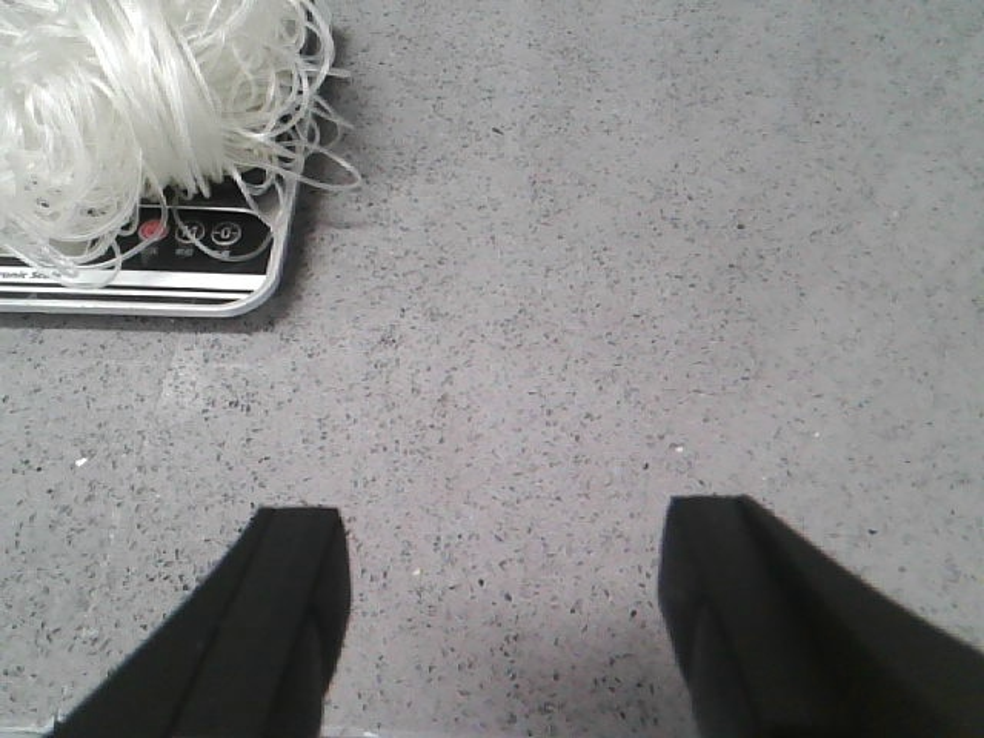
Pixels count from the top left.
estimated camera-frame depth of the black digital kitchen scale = 30.4 cm.
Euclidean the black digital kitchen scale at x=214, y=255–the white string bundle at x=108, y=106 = 6.6 cm.
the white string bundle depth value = 25.9 cm.
